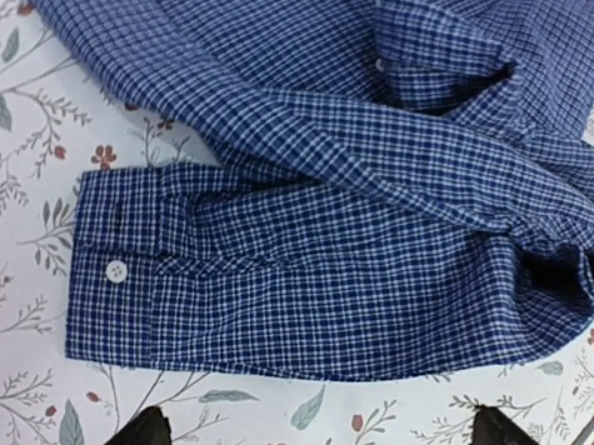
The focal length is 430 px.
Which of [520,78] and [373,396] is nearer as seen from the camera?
[520,78]

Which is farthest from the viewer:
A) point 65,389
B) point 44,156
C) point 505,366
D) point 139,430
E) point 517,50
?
point 517,50

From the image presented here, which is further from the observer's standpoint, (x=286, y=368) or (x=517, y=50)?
(x=517, y=50)

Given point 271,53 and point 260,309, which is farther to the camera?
point 271,53

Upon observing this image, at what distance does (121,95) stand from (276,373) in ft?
0.604

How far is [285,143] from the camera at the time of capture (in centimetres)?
20.5

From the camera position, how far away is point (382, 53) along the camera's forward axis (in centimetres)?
23.9

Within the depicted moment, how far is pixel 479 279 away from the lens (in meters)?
0.207

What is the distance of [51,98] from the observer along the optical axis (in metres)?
0.246

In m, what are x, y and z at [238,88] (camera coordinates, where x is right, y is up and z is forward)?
(-0.032, 0.072, 0.219)

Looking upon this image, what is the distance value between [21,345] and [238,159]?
177 millimetres

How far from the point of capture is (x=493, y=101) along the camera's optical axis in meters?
0.207

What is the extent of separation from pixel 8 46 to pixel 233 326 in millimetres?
257

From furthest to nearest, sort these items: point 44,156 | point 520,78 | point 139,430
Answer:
point 44,156 > point 520,78 > point 139,430

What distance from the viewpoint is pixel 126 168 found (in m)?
0.240

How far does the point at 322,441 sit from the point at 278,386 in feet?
0.150

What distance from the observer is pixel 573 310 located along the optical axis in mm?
186

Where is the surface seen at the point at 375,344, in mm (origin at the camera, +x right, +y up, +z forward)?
(42, -66, 222)

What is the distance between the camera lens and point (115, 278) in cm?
22.3

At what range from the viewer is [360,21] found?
29.1 centimetres

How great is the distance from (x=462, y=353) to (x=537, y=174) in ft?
0.395

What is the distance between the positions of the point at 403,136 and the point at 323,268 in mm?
84

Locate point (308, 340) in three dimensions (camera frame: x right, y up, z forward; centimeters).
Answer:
(0.6, -6.5, 22.8)
